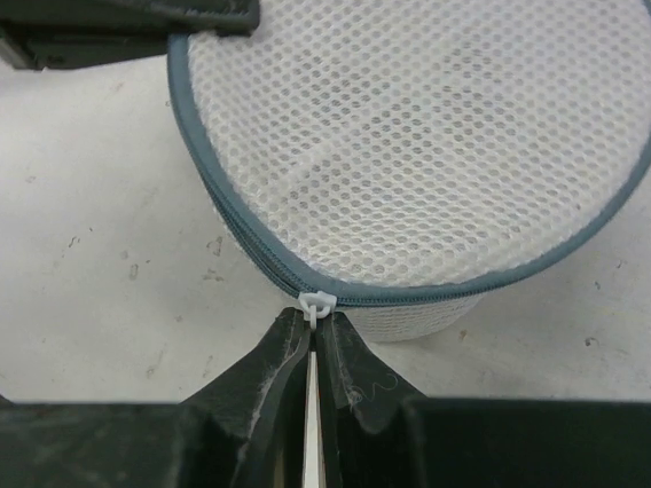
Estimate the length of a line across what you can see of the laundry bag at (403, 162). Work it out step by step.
Actual span ≈ 14.0 cm
Edges: (195, 162), (650, 162)
Apparent span = 650 - 195 = 455 px
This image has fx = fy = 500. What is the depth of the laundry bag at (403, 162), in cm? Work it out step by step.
Depth = focal length × actual span / apparent span = 500 × 14.0 / 455 = 15.4 cm
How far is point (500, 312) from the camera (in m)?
0.265
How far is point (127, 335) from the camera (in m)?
0.315
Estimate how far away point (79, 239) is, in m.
0.357
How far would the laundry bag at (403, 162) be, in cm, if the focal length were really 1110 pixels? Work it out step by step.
Depth = focal length × actual span / apparent span = 1110 × 14.0 / 455 = 34.2 cm
